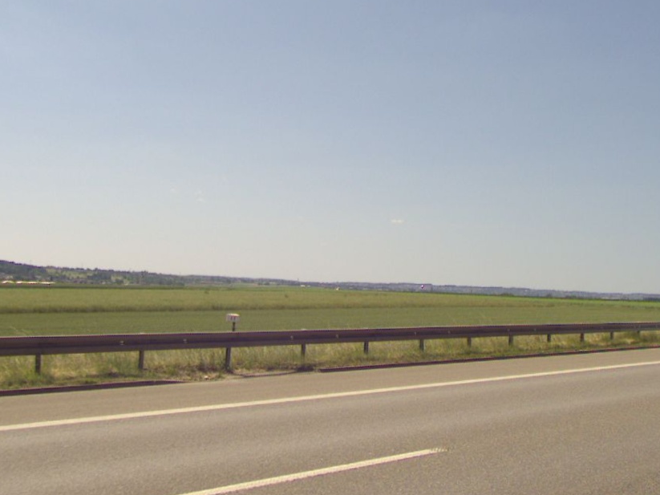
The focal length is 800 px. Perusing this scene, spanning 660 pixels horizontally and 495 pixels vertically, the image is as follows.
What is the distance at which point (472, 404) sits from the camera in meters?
11.5

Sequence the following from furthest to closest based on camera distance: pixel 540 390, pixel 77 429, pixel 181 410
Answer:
1. pixel 540 390
2. pixel 181 410
3. pixel 77 429

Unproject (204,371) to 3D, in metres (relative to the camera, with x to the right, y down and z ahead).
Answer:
(-2.47, 2.32, 15.35)

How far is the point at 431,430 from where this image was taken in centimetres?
917

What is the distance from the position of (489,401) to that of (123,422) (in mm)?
5469

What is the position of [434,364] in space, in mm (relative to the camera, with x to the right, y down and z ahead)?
(2381, 2620, 18490)

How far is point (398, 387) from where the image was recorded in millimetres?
13644

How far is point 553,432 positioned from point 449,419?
1.44 m

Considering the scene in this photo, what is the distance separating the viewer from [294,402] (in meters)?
11.4

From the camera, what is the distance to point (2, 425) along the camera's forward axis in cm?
902

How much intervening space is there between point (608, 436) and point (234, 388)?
6.16 meters

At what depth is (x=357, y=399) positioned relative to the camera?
1196 centimetres

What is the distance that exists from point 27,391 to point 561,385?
9.21 meters

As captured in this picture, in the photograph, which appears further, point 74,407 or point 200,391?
point 200,391

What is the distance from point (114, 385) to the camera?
12780 mm

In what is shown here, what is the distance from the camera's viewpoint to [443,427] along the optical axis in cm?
935

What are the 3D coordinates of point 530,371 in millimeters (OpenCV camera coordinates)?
(4190, 2531, 17012)

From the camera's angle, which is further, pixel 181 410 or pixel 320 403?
pixel 320 403

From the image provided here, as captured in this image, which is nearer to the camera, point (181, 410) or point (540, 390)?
point (181, 410)

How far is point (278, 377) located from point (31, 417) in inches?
241

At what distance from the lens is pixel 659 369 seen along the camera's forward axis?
1842 centimetres

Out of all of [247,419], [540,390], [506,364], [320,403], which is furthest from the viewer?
[506,364]

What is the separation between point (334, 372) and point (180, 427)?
7421 mm
